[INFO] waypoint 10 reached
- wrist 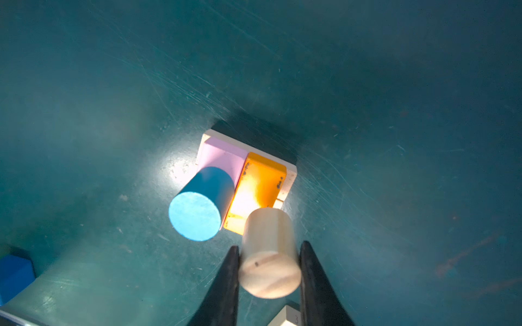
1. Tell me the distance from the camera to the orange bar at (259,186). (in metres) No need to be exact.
0.12
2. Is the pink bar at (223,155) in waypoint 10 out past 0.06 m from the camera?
yes
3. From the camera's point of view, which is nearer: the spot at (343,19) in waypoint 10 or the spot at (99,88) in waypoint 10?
spot at (343,19) in waypoint 10
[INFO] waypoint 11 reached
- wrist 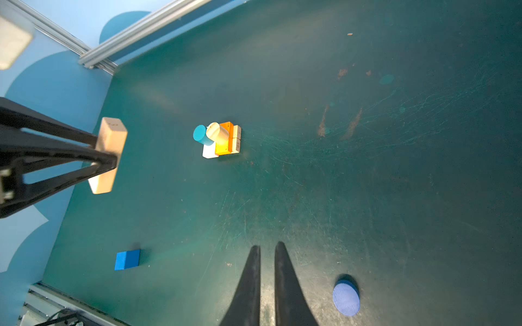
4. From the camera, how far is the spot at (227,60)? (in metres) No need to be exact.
0.46
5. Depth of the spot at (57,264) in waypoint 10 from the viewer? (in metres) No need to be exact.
0.21
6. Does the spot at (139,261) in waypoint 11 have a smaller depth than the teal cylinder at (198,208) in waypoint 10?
no
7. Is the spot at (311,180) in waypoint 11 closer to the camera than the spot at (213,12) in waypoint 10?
no
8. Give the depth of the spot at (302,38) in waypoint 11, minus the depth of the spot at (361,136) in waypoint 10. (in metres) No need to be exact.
0.24
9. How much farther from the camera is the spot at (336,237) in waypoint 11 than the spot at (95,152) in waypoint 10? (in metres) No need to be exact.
0.09
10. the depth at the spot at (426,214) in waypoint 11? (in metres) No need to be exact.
0.22
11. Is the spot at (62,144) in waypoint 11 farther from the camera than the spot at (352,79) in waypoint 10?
yes
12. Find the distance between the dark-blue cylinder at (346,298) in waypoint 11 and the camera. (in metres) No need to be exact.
0.21
